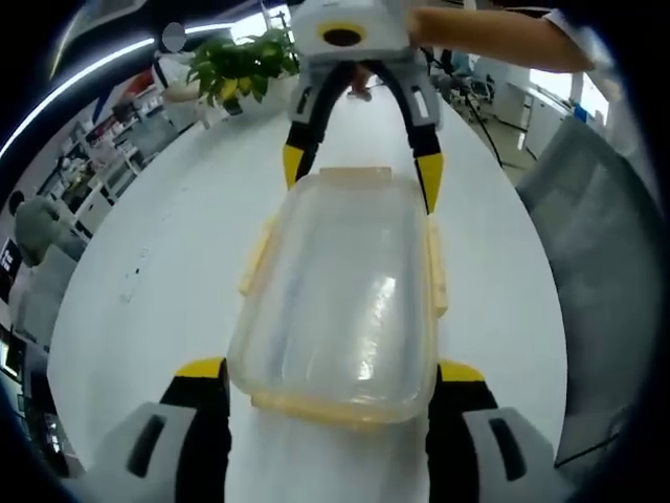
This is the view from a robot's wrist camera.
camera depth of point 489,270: 18.0 cm.
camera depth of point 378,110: 45.0 cm.
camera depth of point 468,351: 14.5 cm.
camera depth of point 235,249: 24.9 cm.
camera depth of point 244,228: 26.8 cm.
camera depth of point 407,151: 31.6 cm.
